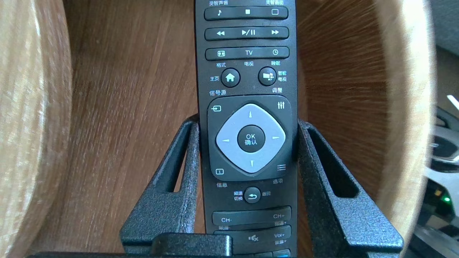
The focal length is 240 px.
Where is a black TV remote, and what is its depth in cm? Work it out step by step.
Location: (247, 71)
Opposite edges: (199, 129), (297, 127)
Apparent span = √((297 − 199)² + (129 − 127)²) = 98 px
Physical span ≈ 4.8 cm
Depth = focal length × physical span ÷ apparent span = 240 × 4.8 ÷ 98 = 11.8 cm
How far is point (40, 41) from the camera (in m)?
0.120
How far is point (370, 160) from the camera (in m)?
0.131
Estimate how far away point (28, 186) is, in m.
0.126
